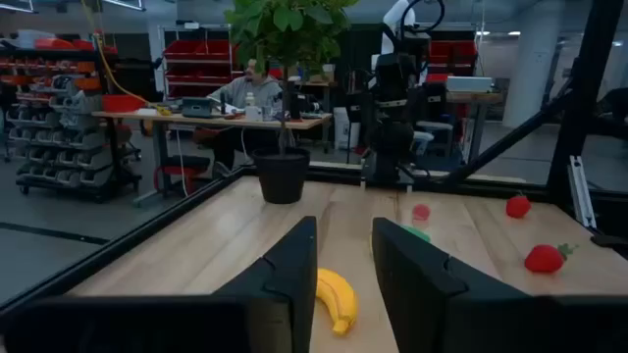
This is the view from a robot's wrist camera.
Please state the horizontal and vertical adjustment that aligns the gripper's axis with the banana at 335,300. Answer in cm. It's 0.9cm right and 18.1cm down.
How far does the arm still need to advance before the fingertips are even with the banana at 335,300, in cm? 17.8cm more.
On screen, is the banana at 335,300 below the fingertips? Yes.
